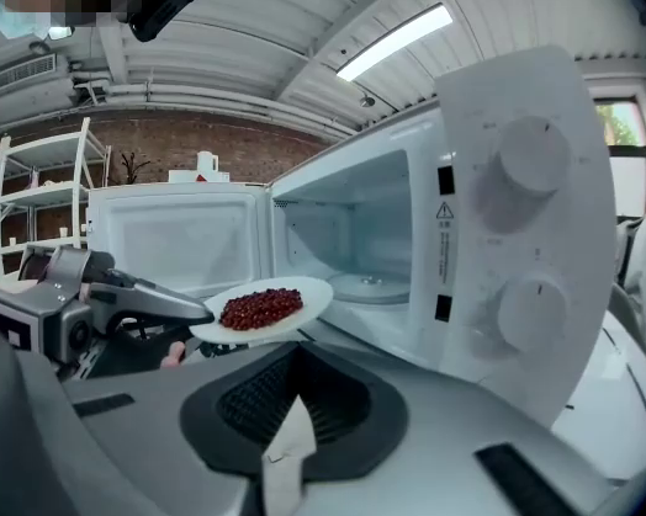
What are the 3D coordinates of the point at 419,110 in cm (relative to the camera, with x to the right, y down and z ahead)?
(7.8, -11.2, 11.4)

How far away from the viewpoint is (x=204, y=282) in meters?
0.298

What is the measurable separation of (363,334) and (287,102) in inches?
115.96

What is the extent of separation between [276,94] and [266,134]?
0.541 meters

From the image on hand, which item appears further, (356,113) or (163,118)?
(356,113)

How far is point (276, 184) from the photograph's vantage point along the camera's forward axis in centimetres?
31.7

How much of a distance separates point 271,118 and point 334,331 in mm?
2624

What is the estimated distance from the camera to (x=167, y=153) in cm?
141.2

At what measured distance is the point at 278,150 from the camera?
7.273 ft

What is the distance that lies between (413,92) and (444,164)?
118.76 inches

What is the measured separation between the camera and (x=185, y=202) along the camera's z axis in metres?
0.252

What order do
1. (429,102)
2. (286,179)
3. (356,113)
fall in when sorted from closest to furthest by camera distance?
(429,102)
(286,179)
(356,113)

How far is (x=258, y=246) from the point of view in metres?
0.351

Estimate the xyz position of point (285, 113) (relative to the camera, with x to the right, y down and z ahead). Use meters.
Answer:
(-0.424, -1.800, 1.919)

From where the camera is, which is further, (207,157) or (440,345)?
(207,157)

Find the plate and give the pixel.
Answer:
(308,294)

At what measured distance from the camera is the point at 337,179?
236 mm

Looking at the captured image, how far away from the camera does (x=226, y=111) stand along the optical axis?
5.296 feet
